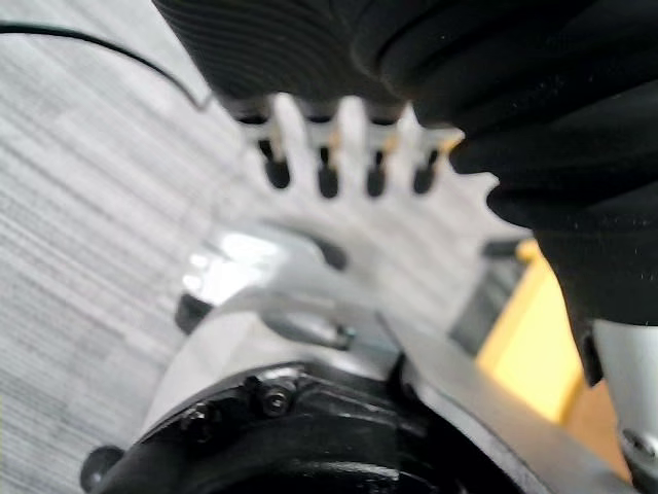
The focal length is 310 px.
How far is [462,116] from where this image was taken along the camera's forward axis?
0.245 feet

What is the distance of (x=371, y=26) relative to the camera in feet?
0.236

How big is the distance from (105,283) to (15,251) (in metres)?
0.114

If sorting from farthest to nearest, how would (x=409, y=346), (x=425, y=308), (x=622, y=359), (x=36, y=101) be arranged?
(x=425, y=308) > (x=36, y=101) > (x=409, y=346) > (x=622, y=359)

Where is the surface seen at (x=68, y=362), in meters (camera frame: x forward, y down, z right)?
(0.441, 0.153, -0.385)

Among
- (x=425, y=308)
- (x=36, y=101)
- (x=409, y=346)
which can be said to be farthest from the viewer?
(x=425, y=308)

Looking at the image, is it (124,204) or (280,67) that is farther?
(124,204)

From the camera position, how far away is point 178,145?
0.463m

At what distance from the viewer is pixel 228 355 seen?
93mm

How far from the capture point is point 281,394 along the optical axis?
0.074 metres

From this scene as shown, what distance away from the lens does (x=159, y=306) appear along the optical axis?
47.7 centimetres

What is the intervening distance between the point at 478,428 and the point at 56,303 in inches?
22.01

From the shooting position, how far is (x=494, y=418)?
0.076 m

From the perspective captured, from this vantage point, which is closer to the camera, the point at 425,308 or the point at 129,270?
the point at 129,270

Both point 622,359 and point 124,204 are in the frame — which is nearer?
point 622,359

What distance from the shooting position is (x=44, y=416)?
435 millimetres

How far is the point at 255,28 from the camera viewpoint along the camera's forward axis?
71 millimetres

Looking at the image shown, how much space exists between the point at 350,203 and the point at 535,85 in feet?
1.698

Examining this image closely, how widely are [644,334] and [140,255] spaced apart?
1.744 feet

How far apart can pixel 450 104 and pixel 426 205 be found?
1.836 ft

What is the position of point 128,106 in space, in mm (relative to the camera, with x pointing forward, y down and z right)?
(443, -213, -299)

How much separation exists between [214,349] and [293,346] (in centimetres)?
3.2

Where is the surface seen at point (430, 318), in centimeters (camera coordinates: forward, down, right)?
(62.1, 12.5, 18.6)
